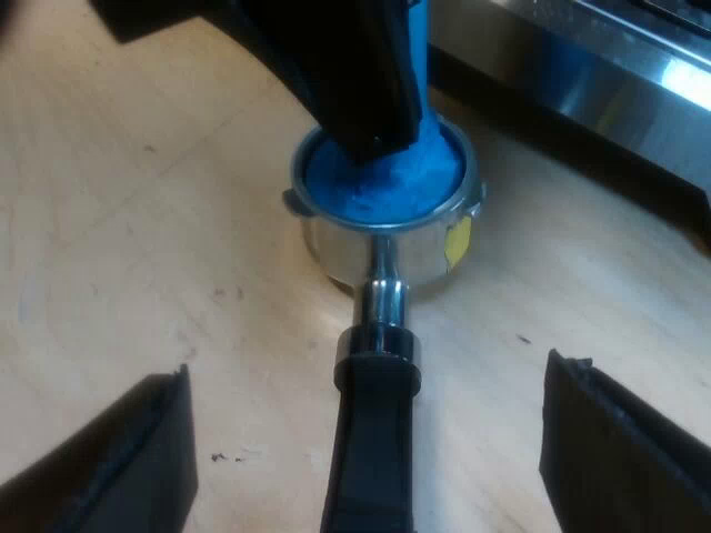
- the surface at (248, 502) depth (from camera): 0.20 meters
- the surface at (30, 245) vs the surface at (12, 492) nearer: The surface at (12, 492)
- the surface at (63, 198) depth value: 0.26 meters
